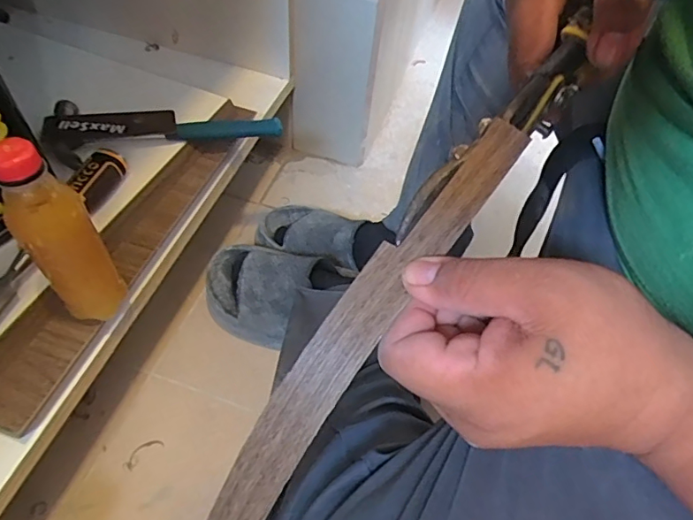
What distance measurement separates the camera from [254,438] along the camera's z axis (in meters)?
0.23

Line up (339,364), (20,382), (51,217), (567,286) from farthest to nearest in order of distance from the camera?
(20,382), (51,217), (339,364), (567,286)

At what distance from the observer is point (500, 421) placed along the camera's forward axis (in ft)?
0.59

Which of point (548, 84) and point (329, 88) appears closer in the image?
point (548, 84)

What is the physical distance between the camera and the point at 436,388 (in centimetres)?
19.1

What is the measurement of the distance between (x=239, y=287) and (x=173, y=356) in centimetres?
12.1

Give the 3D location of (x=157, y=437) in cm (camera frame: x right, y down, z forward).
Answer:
(-20.8, 19.6, 55.1)

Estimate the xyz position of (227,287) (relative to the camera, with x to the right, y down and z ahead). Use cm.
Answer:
(-14.9, 3.5, 62.4)

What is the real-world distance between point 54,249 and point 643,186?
0.39 metres

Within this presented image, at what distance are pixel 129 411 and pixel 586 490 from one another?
0.50 m

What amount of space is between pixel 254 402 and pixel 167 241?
212 mm

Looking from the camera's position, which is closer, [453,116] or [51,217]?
[51,217]

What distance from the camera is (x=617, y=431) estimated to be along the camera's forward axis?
7.25 inches

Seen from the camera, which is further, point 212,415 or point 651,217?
point 212,415

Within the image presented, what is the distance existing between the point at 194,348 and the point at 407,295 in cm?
46.6

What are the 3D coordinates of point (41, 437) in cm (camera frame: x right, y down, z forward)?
(-25.2, 14.6, 41.1)

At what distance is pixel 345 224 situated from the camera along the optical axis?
0.64 metres

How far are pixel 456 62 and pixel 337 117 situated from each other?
241 millimetres

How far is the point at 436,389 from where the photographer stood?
191 millimetres

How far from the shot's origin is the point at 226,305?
613 millimetres

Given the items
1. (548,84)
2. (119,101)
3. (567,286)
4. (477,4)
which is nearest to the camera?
(567,286)

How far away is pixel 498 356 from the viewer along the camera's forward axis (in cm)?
18.2

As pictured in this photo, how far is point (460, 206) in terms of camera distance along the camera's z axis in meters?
0.23
